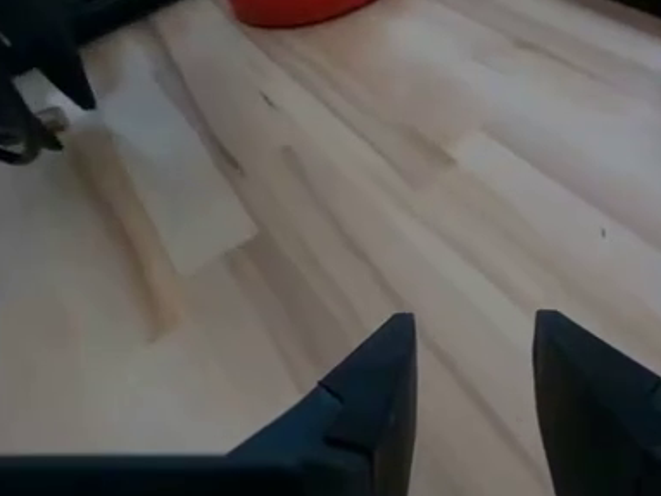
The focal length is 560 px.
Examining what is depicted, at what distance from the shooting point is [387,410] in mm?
68

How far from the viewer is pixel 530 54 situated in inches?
12.03

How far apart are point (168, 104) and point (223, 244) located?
14.8 cm

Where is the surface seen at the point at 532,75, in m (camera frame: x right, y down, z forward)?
(0.110, -0.095, 0.293)

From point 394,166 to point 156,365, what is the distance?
0.14 meters

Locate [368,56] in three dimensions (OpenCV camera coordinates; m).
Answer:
(0.025, -0.121, 0.352)

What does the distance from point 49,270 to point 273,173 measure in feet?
0.40

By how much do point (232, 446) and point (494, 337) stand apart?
0.333 ft

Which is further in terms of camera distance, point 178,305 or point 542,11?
point 542,11

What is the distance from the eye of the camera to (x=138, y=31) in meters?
0.47

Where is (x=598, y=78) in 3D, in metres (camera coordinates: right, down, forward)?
(0.140, -0.089, 0.276)

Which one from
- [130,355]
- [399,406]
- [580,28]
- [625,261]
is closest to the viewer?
[399,406]

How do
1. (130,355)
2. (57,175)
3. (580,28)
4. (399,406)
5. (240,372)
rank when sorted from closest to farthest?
(399,406) → (240,372) → (130,355) → (580,28) → (57,175)

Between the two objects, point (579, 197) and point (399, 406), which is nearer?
point (399, 406)

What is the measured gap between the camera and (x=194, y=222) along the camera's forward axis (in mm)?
295

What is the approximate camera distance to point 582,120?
259 millimetres

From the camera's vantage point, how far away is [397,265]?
9.33 inches

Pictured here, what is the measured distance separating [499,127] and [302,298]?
13.1 centimetres

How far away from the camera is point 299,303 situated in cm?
24.0

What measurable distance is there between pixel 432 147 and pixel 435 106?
0.04m

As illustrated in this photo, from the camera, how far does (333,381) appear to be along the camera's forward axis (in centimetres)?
7.6

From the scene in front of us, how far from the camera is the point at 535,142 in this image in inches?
10.22

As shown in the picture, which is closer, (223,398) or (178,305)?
(223,398)
